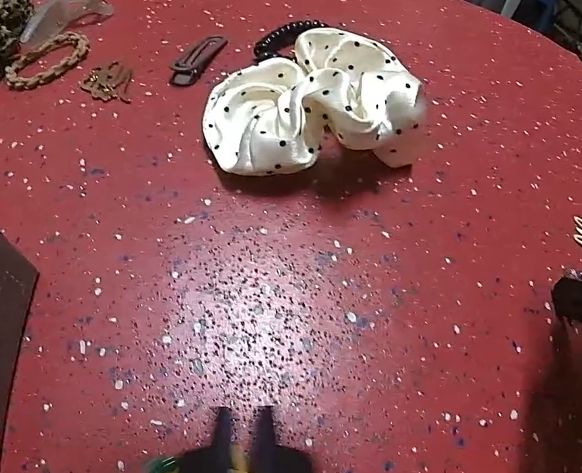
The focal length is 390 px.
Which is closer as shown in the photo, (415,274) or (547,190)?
(415,274)

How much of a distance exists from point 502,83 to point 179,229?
27.0 centimetres

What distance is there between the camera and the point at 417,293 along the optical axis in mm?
152

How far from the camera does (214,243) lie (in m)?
0.15

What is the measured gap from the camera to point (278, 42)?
217mm

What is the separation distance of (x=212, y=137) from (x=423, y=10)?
27.1 centimetres

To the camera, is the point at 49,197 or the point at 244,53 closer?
the point at 49,197

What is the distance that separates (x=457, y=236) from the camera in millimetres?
171

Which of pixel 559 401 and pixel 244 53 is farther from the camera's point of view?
pixel 244 53

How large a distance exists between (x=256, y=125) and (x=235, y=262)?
0.183 feet

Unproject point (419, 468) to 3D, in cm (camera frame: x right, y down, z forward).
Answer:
(5.0, 8.1, 11.7)

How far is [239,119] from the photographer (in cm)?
16.4

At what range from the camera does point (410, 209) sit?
6.82 inches

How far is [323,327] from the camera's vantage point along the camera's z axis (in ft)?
0.46

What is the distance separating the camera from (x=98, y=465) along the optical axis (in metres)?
0.10

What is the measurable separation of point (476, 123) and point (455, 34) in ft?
0.43

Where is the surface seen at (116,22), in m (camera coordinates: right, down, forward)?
(-0.117, -0.163, 0.231)

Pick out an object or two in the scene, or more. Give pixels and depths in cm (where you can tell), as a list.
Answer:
- grey box [16,271]: 11.2 cm
- black spiral tie [286,37]
- braided tan tie [47,58]
- brown snap clip [198,58]: 20.2 cm
- white polka-dot scrunchie [303,103]: 14.4 cm
- red speckled table [366,279]: 15.1 cm
